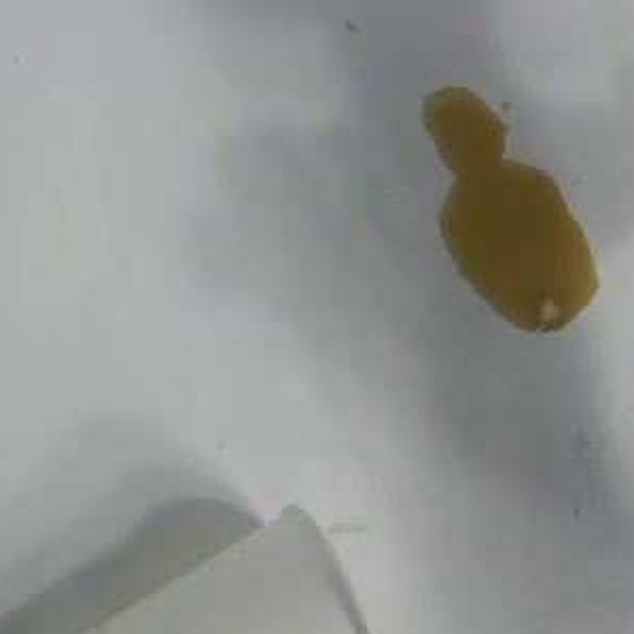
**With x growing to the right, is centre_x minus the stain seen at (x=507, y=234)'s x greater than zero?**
no

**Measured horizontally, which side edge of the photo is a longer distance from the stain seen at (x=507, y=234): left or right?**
left

